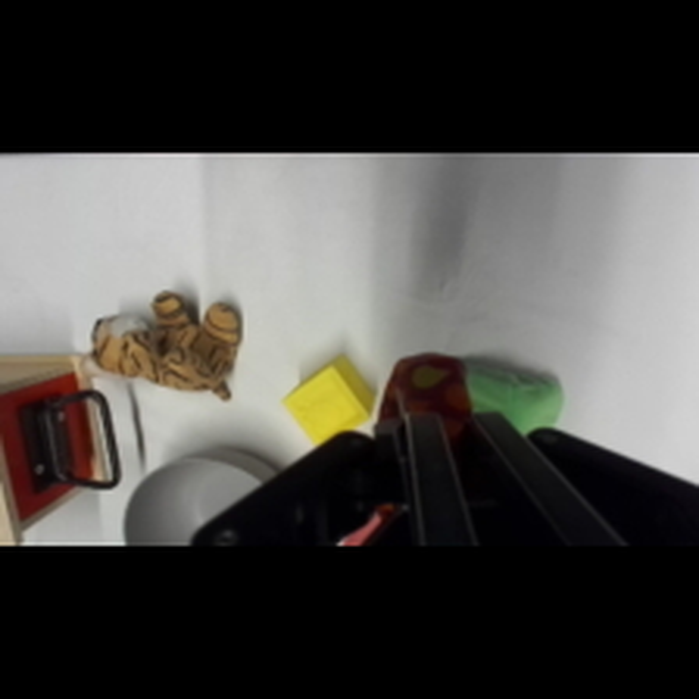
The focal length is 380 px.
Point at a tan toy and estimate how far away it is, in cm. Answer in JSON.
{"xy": [182, 354], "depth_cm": 29.7}
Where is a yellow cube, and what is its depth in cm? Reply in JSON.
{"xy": [335, 397], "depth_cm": 31.5}
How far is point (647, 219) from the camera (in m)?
0.301
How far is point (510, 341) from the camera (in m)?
0.333
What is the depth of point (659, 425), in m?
0.328
